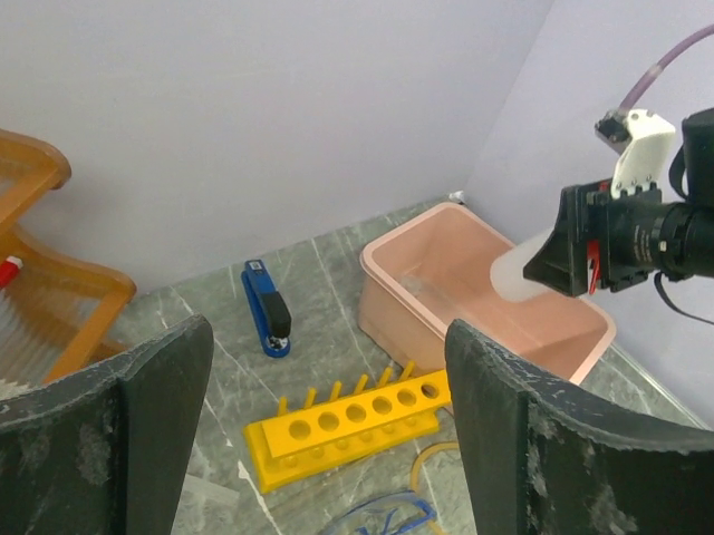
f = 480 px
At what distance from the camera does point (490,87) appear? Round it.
32 inches
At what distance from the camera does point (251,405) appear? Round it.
23 inches
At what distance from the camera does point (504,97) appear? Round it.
34 inches
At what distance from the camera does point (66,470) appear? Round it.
3 inches
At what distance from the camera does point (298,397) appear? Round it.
24 inches
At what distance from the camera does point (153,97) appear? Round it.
19 inches
